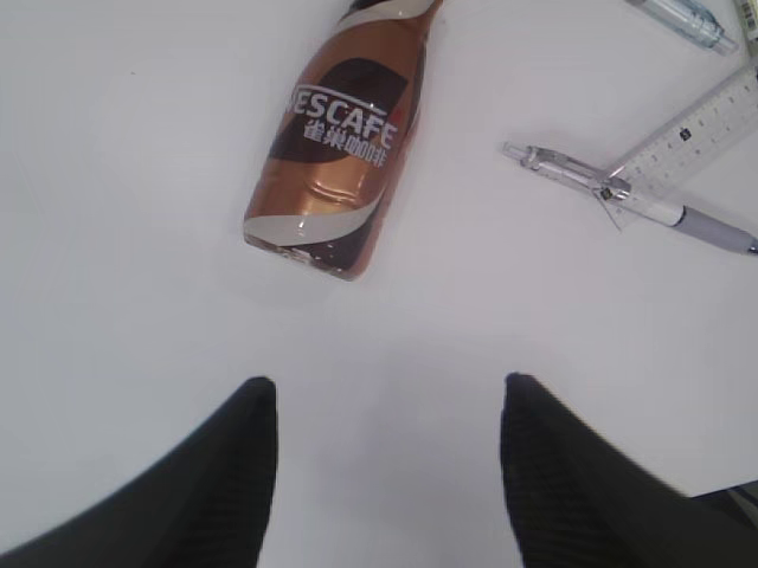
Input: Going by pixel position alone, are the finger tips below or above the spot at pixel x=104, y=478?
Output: In the image, the finger tips are above the spot at pixel x=104, y=478.
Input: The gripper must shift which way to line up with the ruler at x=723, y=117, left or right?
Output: Right, judging by the image.
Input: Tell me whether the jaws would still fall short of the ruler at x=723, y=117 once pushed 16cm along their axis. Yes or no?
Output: yes
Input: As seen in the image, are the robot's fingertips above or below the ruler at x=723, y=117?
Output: In the image, the robot's fingertips are below the ruler at x=723, y=117.
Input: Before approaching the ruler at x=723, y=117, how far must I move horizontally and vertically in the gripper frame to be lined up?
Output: Move the gripper 16.8cm right and 3.6cm up.
